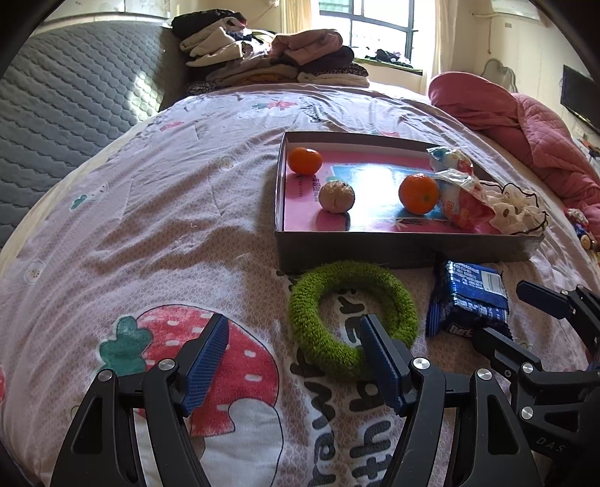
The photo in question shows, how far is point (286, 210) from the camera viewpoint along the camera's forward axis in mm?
207

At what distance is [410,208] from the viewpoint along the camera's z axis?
0.194m

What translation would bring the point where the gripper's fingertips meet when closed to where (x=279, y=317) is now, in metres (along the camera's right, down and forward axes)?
(-0.010, 0.002, 0.005)

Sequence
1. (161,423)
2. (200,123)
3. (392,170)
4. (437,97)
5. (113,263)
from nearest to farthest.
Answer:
(161,423) < (113,263) < (392,170) < (200,123) < (437,97)

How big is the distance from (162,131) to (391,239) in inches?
21.11

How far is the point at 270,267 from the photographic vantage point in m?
0.167

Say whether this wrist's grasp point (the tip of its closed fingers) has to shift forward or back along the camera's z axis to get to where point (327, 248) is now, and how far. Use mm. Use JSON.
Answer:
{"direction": "forward", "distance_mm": 19}

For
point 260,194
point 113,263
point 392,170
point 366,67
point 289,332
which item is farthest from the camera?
point 366,67

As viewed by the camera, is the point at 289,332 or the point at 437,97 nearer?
the point at 289,332

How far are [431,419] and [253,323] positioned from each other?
10.8 centimetres

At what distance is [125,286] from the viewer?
14.9 centimetres

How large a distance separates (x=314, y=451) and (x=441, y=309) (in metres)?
0.108

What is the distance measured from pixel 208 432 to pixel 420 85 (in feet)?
10.978

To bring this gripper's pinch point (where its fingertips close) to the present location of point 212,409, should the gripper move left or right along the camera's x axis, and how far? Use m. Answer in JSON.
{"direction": "left", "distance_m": 0.043}

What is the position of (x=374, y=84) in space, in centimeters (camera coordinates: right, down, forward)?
(47.7, -105.5, 107.0)

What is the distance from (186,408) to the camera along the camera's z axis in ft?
0.192

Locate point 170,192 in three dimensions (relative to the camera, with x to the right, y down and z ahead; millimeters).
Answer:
(-143, -73, 228)

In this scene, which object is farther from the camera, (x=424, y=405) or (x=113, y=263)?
(x=113, y=263)

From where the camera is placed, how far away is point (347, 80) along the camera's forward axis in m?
0.905

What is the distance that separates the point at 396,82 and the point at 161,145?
2937 mm

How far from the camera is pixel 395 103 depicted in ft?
1.916

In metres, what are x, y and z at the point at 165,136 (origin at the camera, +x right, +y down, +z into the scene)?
(-0.279, -0.256, 0.386)

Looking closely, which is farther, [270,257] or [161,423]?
[270,257]

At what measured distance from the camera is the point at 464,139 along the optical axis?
441mm

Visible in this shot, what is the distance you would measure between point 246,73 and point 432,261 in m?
1.268

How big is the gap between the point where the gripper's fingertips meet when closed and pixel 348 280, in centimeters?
4.0

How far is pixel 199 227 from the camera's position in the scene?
0.638 ft
